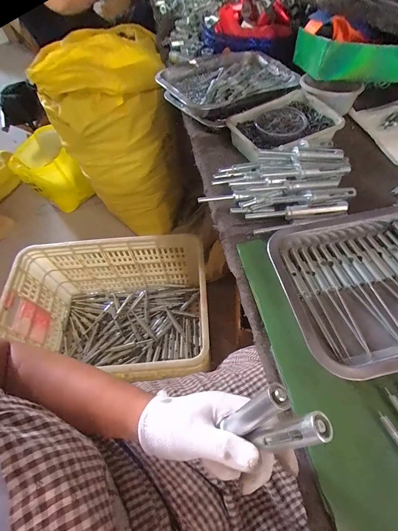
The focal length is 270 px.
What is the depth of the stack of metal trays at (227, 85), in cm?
54.4
